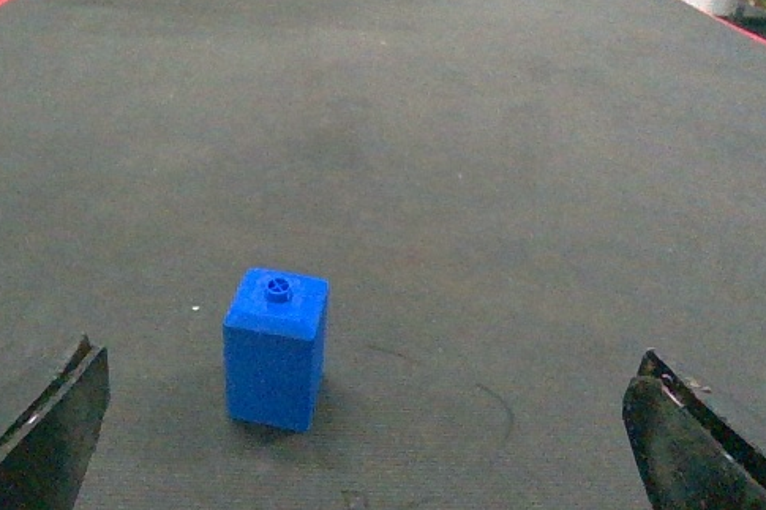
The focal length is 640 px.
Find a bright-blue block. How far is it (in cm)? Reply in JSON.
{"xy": [277, 321], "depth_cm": 30.3}
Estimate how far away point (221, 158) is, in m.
0.60
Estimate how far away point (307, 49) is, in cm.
89.4
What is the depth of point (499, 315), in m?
0.42
